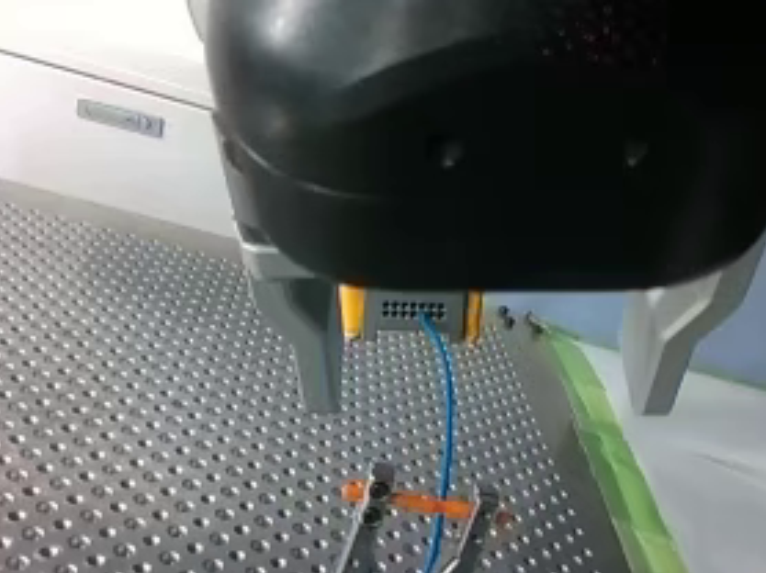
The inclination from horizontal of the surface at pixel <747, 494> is 6 deg.
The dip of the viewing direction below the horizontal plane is 19 deg.
